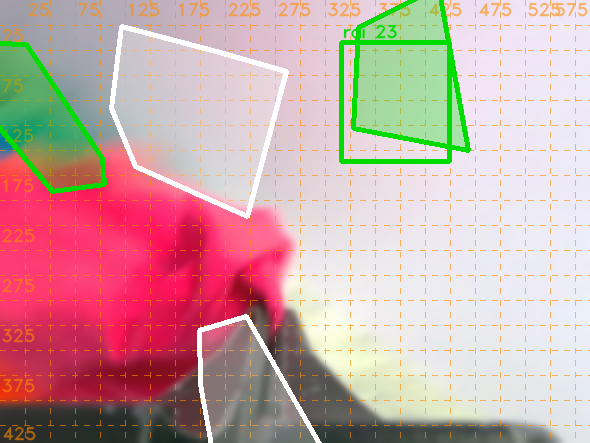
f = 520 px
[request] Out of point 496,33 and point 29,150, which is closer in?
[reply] Point 496,33.
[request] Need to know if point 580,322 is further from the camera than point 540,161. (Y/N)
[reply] Y.
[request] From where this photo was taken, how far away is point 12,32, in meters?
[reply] 0.511 m.
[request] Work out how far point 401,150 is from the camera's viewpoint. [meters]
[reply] 0.496 m.
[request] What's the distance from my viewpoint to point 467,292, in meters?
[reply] 0.610 m.
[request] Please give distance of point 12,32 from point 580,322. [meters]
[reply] 0.683 m.
